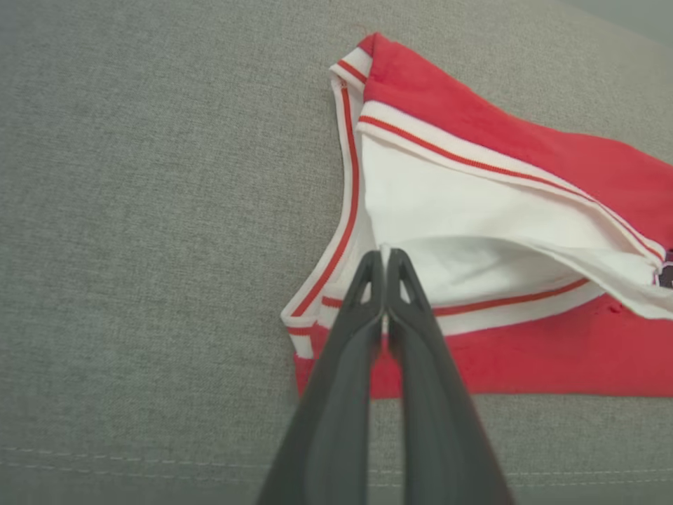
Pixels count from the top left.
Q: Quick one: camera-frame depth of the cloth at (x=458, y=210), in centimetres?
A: About 15.2 centimetres
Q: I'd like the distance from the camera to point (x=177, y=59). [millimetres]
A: About 195 millimetres
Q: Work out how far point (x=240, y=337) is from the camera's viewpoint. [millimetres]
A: About 154 millimetres
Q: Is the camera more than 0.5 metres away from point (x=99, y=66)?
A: No
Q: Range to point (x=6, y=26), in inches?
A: About 7.5 inches
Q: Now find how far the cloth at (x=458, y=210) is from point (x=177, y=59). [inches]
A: About 6.9 inches
